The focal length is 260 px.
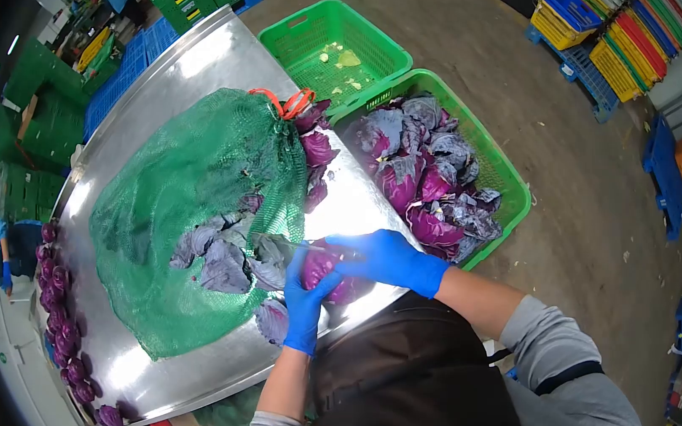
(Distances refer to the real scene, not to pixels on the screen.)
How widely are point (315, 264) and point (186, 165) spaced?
445mm

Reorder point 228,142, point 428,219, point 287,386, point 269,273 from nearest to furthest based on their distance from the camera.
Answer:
point 287,386, point 228,142, point 269,273, point 428,219

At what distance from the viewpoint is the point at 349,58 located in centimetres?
119.6

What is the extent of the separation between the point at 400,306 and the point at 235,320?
1.205ft

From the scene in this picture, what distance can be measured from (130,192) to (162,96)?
0.40 metres

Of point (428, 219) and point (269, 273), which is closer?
point (269, 273)

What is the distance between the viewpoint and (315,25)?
3.518 ft

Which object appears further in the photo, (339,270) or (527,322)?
(339,270)

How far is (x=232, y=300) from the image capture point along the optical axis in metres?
0.53

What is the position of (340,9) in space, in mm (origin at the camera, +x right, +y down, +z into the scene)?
(-23, -948, 940)

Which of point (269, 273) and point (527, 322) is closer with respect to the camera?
point (527, 322)

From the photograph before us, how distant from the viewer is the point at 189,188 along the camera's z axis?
57.8 centimetres

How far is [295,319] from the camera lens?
385 millimetres

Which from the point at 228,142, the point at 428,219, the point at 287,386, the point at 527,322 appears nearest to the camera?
the point at 527,322

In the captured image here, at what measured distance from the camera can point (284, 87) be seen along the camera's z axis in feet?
2.02

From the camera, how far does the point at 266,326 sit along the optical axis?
0.52 meters

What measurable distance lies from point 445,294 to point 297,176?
1.132ft

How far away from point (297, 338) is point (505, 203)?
0.89 metres

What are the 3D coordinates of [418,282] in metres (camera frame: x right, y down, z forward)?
(0.109, 0.100, 0.351)

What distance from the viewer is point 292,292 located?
1.326 ft

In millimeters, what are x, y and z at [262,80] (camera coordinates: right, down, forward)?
(-224, -365, 632)

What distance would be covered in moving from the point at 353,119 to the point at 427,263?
574 mm

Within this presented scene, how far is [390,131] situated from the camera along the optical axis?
691mm
